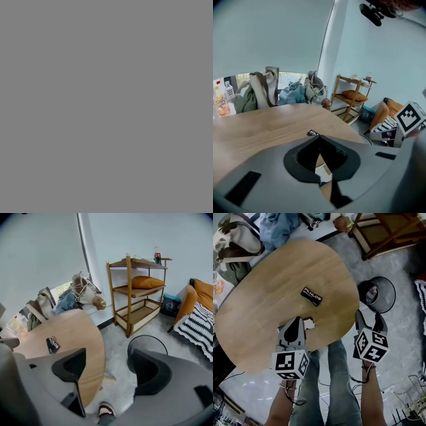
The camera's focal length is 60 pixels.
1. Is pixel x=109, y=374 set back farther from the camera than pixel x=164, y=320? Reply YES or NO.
NO
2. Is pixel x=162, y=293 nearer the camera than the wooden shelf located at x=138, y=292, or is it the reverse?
wooden shelf located at x=138, y=292
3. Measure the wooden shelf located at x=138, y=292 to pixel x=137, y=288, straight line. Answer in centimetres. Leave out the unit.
20.4
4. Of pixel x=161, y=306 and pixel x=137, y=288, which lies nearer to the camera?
pixel x=137, y=288
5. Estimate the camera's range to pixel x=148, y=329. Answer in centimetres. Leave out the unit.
67.3
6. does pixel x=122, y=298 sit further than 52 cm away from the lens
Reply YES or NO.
YES
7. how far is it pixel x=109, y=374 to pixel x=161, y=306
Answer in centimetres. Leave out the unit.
112.3
